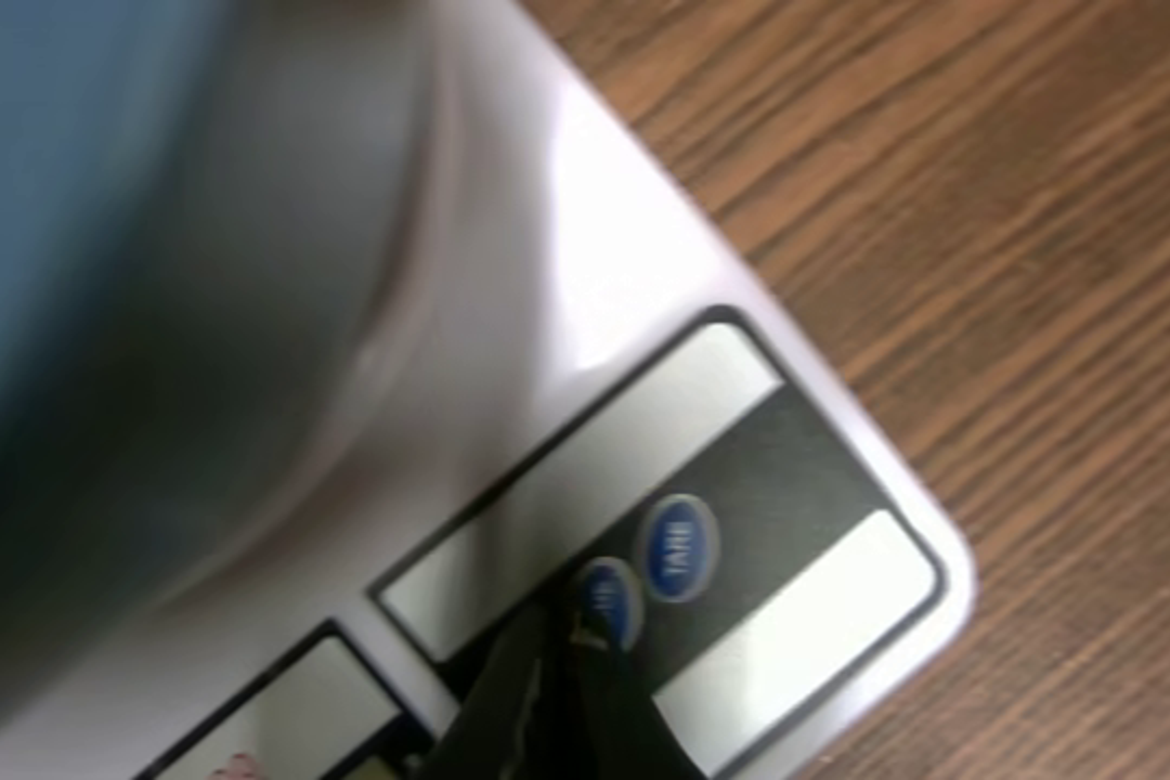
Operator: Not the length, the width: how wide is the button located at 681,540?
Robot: 1.2 centimetres.
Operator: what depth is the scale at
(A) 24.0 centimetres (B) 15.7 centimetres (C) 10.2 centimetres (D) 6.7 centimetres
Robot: (C) 10.2 centimetres
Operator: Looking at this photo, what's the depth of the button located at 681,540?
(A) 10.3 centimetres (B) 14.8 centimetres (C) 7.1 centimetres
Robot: (A) 10.3 centimetres
